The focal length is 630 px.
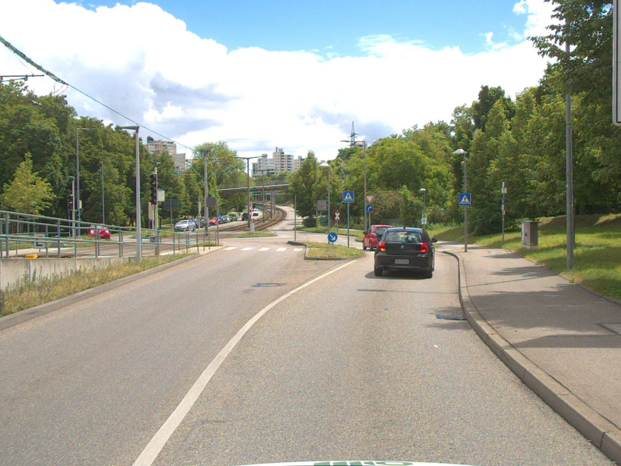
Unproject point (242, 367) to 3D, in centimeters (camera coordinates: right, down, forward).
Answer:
(-74, 140, 689)

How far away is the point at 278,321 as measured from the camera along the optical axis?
32.7 feet

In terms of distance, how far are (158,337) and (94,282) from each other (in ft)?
20.3

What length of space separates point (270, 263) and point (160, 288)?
9.42m

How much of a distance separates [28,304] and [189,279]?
6.73 m

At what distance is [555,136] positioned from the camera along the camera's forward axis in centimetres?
2029

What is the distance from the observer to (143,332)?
8.92 metres

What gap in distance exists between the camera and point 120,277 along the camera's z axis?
15.9 metres

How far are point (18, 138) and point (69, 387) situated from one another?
63856mm

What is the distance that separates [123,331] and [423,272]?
10.6 meters

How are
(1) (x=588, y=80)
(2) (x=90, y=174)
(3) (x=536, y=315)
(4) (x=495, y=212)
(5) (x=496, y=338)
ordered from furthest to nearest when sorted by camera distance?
1. (2) (x=90, y=174)
2. (4) (x=495, y=212)
3. (1) (x=588, y=80)
4. (3) (x=536, y=315)
5. (5) (x=496, y=338)

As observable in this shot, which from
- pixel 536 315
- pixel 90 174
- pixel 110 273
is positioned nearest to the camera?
pixel 536 315

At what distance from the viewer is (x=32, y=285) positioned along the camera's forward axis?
43.3 ft

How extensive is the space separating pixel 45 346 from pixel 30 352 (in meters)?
0.41

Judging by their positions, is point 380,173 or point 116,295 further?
point 380,173

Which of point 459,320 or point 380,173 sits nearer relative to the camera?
point 459,320

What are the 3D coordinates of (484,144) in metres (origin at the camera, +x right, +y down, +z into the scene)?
(12.37, -5.96, 44.04)

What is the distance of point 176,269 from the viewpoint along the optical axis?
2059 cm

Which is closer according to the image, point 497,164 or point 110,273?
point 110,273

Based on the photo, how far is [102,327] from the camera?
9.48m

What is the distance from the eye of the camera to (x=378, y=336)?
8.74m

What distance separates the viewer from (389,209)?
228 ft

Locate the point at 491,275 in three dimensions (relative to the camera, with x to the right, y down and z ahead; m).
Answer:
(4.97, 1.12, 17.08)
